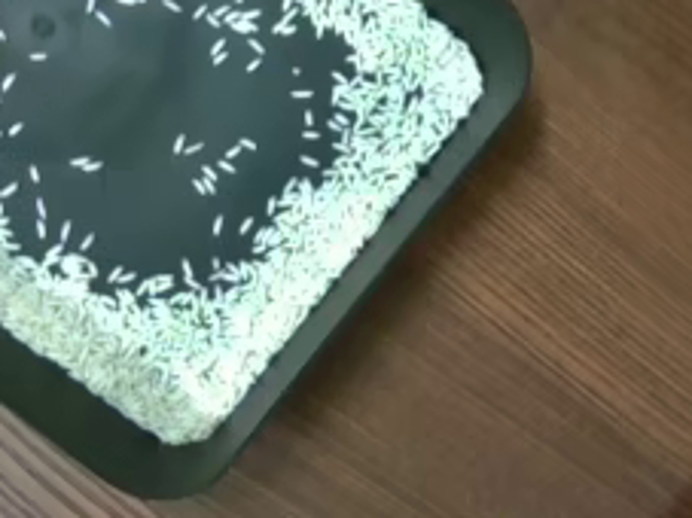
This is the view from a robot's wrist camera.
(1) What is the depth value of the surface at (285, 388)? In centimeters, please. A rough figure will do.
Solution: 32 cm.
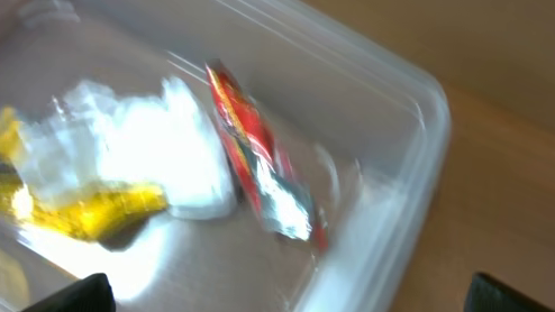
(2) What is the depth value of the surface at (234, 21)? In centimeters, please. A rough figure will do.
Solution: 21 cm.
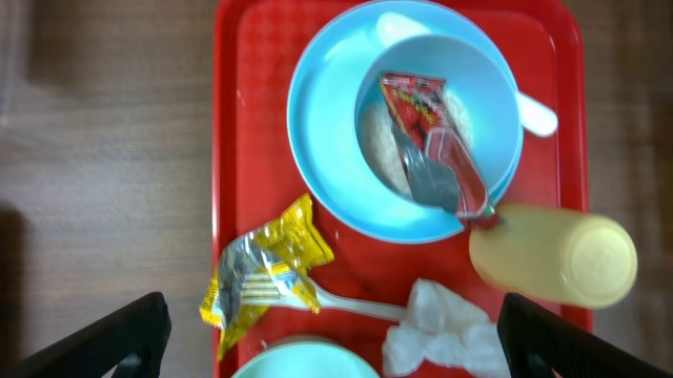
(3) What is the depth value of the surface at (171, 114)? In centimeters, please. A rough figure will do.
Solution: 26 cm.
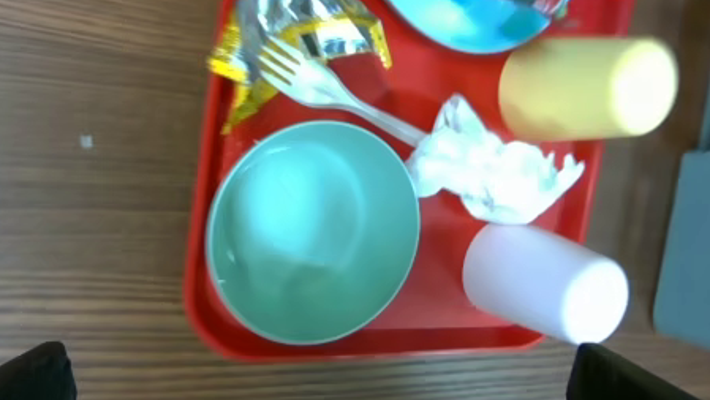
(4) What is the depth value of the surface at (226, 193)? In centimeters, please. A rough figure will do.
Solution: 26 cm.
